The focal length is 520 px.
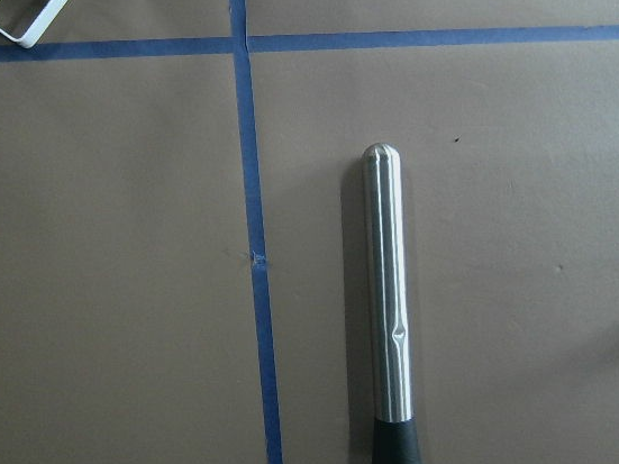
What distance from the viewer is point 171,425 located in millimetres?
330

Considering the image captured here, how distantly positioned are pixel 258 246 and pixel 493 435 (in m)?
0.21

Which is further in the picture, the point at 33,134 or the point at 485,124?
the point at 485,124

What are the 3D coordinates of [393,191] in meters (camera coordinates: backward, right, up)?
(-0.326, 0.053, 0.025)

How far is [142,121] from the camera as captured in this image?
0.32 m

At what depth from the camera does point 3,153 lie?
0.31m

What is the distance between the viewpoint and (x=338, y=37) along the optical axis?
0.33 meters

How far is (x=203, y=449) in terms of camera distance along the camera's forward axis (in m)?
0.33

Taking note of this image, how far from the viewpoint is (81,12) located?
308mm

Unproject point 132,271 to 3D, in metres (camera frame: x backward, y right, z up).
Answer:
(-0.321, -0.109, -0.024)

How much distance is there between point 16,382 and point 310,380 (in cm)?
17.9

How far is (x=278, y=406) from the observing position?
33.9cm

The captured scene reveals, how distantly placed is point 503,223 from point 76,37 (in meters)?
0.29

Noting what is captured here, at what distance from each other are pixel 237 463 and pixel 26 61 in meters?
0.28

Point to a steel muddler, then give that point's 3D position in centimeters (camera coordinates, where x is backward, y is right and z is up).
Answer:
[388,314], at (-32.8, 4.9, -5.1)

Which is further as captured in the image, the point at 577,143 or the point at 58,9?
the point at 577,143

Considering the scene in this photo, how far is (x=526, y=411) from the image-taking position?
0.36 metres

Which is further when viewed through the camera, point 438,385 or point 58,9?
point 438,385
